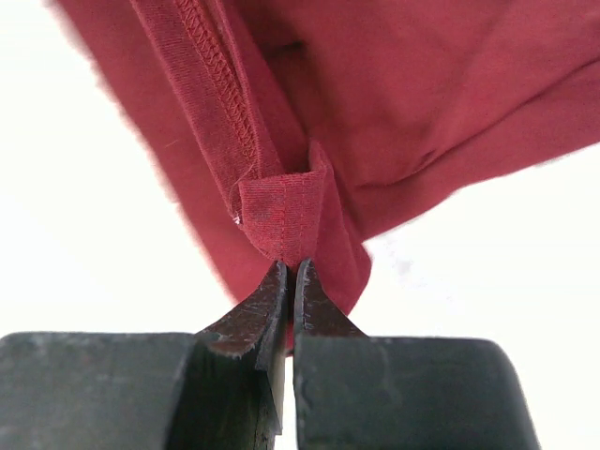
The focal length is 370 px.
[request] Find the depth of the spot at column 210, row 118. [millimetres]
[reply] 151 mm
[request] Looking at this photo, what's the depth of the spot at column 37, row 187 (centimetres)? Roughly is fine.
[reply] 27 cm
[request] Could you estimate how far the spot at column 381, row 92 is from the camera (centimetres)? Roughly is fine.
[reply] 22 cm
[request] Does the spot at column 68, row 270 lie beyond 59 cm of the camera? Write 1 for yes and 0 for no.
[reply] 0
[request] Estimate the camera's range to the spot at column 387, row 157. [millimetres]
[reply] 224 mm
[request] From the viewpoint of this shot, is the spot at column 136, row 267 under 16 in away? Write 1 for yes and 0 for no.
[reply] 1
